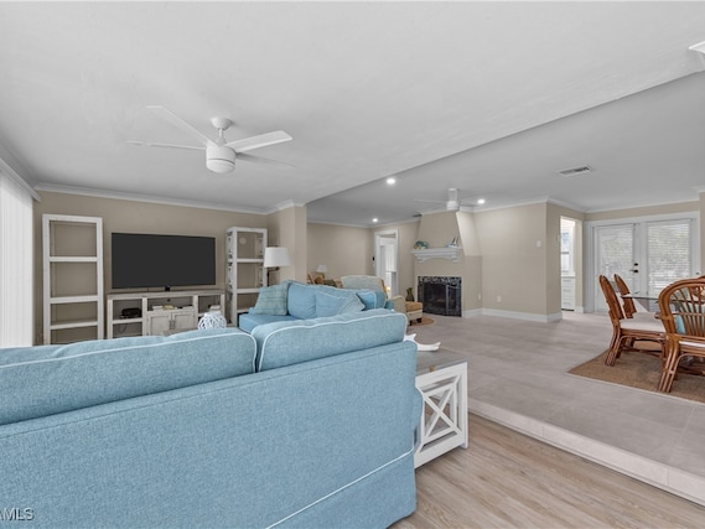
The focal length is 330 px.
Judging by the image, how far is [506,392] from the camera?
2824mm

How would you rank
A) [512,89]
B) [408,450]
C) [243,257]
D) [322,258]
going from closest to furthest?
[408,450] < [512,89] < [243,257] < [322,258]

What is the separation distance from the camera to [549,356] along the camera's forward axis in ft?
13.0

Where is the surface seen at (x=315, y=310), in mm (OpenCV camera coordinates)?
(-462, 564, 4087)

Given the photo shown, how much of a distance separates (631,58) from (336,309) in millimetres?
2985

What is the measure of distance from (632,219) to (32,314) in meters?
10.2

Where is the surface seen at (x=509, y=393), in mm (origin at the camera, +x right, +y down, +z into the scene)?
(1297, 1067, 2795)

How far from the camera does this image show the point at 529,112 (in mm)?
2494

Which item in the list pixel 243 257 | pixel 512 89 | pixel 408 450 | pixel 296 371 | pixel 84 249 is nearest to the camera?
pixel 296 371

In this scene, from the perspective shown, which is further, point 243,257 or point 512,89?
point 243,257

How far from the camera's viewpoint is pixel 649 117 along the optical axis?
2.88 meters

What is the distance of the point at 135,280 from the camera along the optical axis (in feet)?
16.6

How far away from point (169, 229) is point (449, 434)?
531 centimetres

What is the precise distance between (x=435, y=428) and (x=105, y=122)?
133 inches

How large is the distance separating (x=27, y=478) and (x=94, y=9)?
1.82 meters

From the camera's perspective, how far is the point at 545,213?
6261 mm

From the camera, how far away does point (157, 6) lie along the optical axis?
1449 millimetres

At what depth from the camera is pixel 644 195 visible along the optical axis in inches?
235

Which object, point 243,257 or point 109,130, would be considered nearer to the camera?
point 109,130

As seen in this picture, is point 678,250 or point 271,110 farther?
point 678,250

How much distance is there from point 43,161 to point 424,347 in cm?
437

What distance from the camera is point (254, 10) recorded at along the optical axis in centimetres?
148

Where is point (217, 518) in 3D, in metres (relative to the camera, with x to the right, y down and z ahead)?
(-0.41, 0.78, 1.01)
